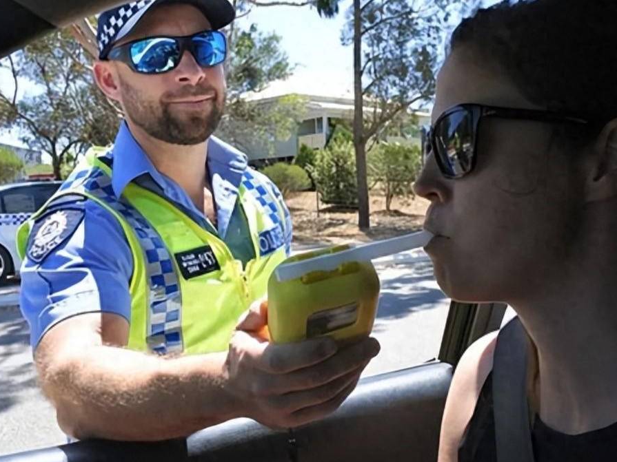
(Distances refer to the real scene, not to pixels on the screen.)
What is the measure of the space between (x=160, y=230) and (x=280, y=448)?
667 mm

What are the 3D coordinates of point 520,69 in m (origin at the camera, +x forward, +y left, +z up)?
(1.05, -0.31, 0.23)

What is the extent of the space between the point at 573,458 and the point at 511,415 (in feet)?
0.43

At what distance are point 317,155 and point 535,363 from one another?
50.1 ft

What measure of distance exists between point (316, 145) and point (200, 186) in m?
17.3

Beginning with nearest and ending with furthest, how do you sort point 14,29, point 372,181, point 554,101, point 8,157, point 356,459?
point 14,29
point 554,101
point 356,459
point 372,181
point 8,157

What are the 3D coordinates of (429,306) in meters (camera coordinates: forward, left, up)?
(5.05, -0.85, -0.53)

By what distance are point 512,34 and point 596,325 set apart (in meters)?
0.45

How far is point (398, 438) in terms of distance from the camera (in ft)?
6.86

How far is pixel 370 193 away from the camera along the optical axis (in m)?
14.2

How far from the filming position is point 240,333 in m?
1.20

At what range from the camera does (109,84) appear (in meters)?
2.05

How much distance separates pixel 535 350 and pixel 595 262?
0.25 m

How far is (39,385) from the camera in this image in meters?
1.65

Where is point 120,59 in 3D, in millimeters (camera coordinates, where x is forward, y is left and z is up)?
(1912, 494, 452)

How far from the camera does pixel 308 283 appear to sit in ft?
3.48

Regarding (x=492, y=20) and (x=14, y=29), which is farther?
(x=492, y=20)

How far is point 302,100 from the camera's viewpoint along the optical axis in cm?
1849

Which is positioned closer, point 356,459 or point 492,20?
point 492,20

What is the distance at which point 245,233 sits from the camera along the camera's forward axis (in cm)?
198

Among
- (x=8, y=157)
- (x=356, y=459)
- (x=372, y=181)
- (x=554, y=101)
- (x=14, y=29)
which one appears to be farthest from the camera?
(x=8, y=157)

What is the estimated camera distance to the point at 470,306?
2.25 metres

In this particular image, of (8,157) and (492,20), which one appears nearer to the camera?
(492,20)
